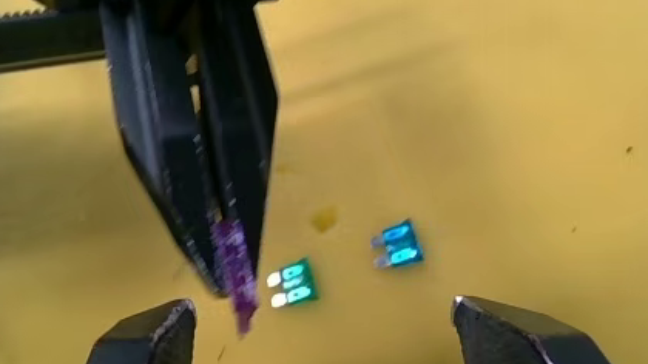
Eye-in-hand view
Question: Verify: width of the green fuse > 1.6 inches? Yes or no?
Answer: No.

